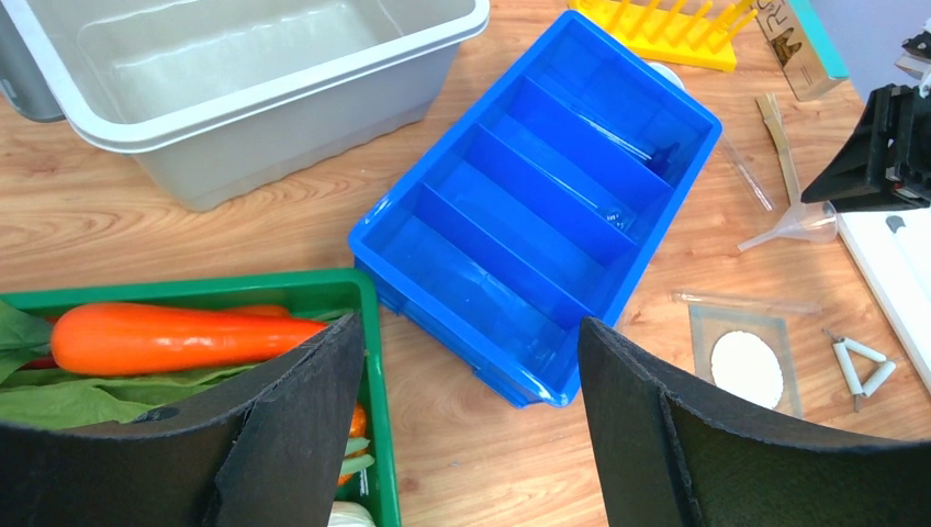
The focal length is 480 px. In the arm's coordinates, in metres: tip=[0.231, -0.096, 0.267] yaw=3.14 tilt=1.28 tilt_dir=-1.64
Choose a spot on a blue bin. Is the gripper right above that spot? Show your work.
Blue bin: pixel (545, 148)
Spot straight below the gripper: (395, 406)
Error right in the image: about 0.139 m
Error up in the image: about 0.269 m
Image right, in the arm's axes = (cos(yaw), sin(yaw)) = (cos(3.14), sin(3.14)) = (-1.000, 0.002)
Image up, in the arm's axes = (-sin(yaw), cos(yaw)) = (-0.002, -1.000)
Move = error right * image right + error up * image up = 0.139 * (-1.000, 0.002) + 0.269 * (-0.002, -1.000) = (-0.140, -0.269) m
New position = tip + move = (0.231, -0.096) + (-0.140, -0.269) = (0.091, -0.365) m
Length of the move = sqrt((-0.140)^2 + (-0.269)^2) = 0.303 m
Lined up (within 0.02 m)? 0.303 >= 0.02, so no
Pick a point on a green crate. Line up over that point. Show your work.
Green crate: pixel (315, 293)
Spot straight below the gripper: (395, 406)
Error right in the image: about -0.069 m
Error up in the image: about 0.076 m
Image right, in the arm's axes = (cos(yaw), sin(yaw)) = (cos(3.14), sin(3.14)) = (-1.000, 0.002)
Image up, in the arm's axes = (-sin(yaw), cos(yaw)) = (-0.002, -1.000)
Move = error right * image right + error up * image up = -0.069 * (-1.000, 0.002) + 0.076 * (-0.002, -1.000) = (0.069, -0.076) m
New position = tip + move = (0.231, -0.096) + (0.069, -0.076) = (0.300, -0.172) m
Length of the move = sqrt(0.069^2 + (-0.076)^2) = 0.103 m
Already lined up (within 0.02 m)? 0.103 >= 0.02, so no
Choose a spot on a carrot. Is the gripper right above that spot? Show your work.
Carrot: pixel (114, 337)
Spot straight below the gripper: (395, 406)
Error right in the image: about -0.176 m
Error up in the image: about 0.026 m
Image right, in the arm's axes = (cos(yaw), sin(yaw)) = (cos(3.14), sin(3.14)) = (-1.000, 0.002)
Image up, in the arm's axes = (-sin(yaw), cos(yaw)) = (-0.002, -1.000)
Move = error right * image right + error up * image up = -0.176 * (-1.000, 0.002) + 0.026 * (-0.002, -1.000) = (0.176, -0.026) m
New position = tip + move = (0.231, -0.096) + (0.176, -0.026) = (0.407, -0.122) m
Length of the move = sqrt(0.176^2 + (-0.026)^2) = 0.178 m
Lined up (within 0.02 m)? 0.178 >= 0.02, so no
